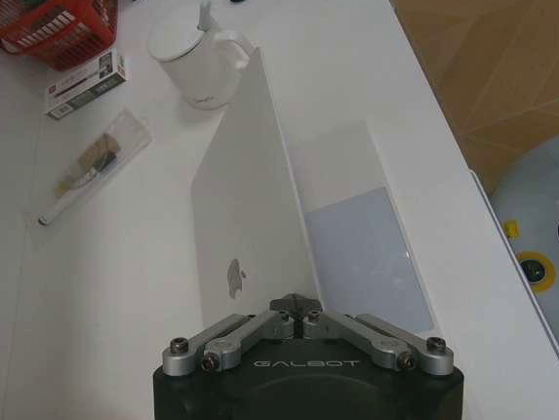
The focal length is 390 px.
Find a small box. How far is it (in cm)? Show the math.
Pixel: (86, 84)
Edges: (45, 106), (124, 61)
Span in pixels = √((124 - 45)² + (106 - 61)²) = 91 px
Actual span ≈ 15.1 cm
Depth = focal length · actual span / span in pixels = 390 · 15.1 / 91 = 64.7 cm
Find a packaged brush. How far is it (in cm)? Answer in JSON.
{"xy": [93, 169], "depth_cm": 53.1}
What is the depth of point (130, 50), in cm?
62.9
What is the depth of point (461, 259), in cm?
32.7
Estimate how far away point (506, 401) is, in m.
0.280
